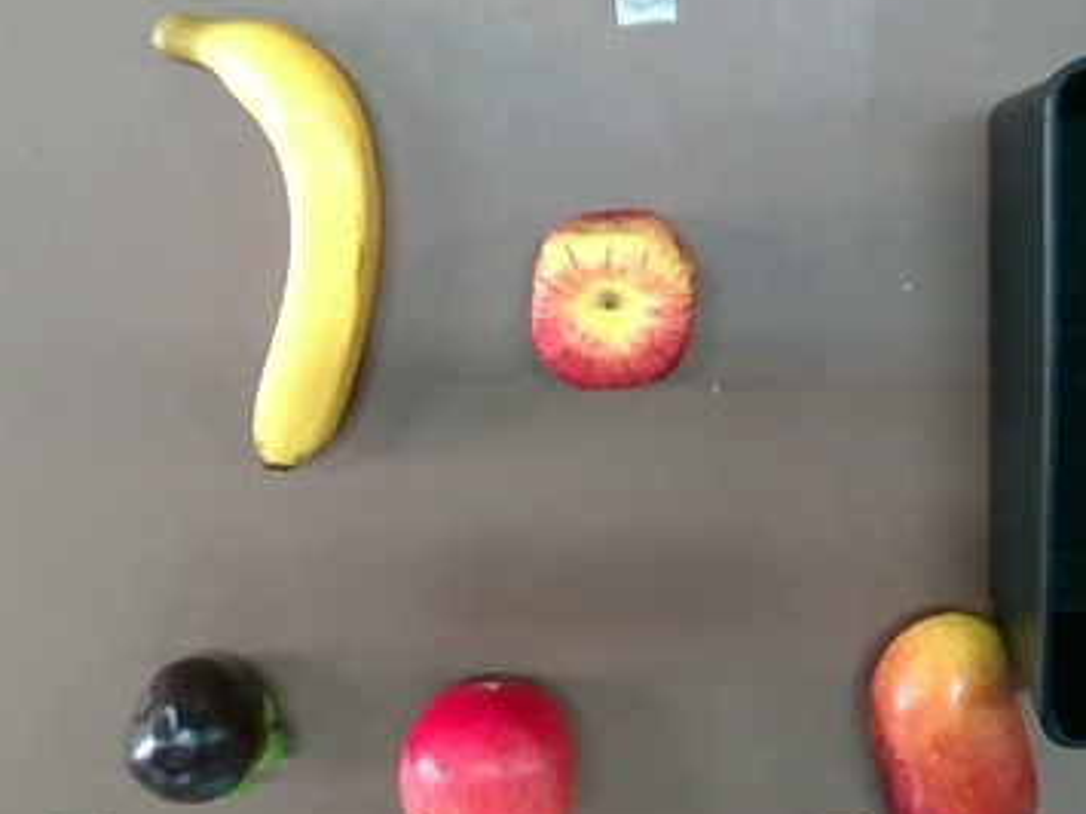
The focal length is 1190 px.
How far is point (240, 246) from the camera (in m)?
0.51
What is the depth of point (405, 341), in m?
0.52
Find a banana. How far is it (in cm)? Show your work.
Position in the image: (292, 87)
Opposite edges: (245, 22), (343, 410)
Size in the image = sqrt((343 - 245)**2 + (410 - 22)**2) = 400 px
True size ~ 16.1 cm
Depth = focal length * true size / size in the image = 1190 * 16.1 / 400 = 47.9 cm
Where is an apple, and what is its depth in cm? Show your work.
Position in the image: (610, 270)
Opposite edges: (613, 212), (613, 387)
Size in the image = 387 - 212 = 175 px
True size ~ 6.6 cm
Depth = focal length * true size / size in the image = 1190 * 6.6 / 175 = 44.9 cm
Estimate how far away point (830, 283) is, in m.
0.50
